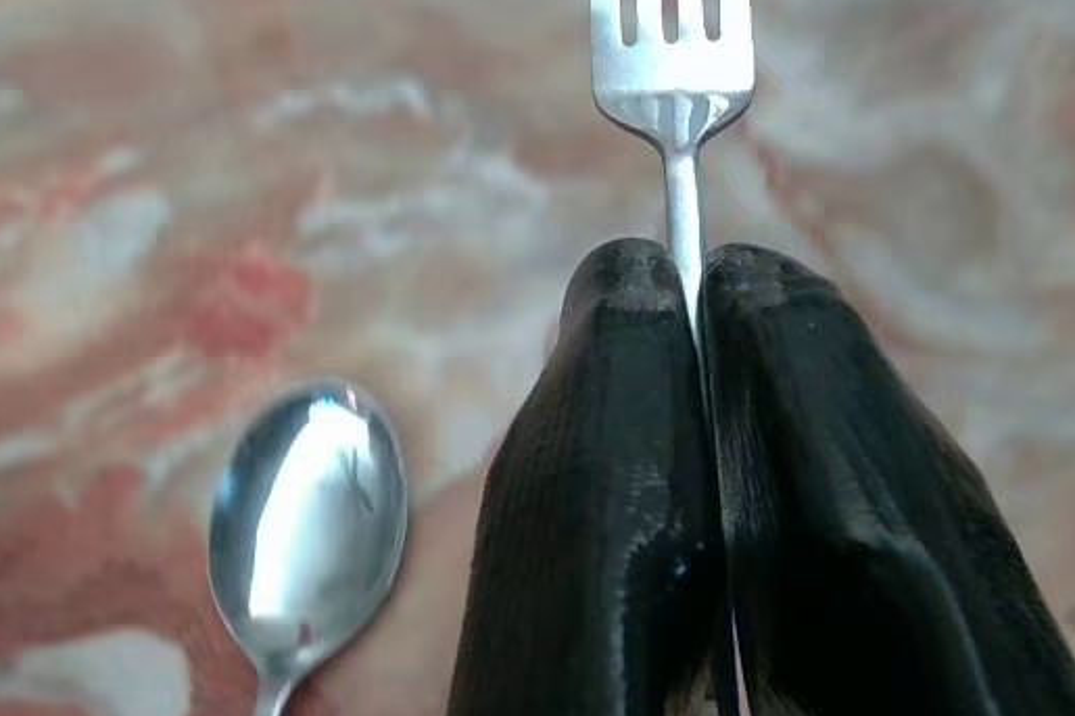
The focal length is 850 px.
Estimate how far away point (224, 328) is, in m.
0.23
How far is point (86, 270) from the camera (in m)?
0.24
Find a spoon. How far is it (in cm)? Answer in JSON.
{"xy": [309, 522], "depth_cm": 16.4}
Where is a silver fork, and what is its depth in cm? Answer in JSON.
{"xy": [675, 92], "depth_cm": 11.8}
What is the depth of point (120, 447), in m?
0.20
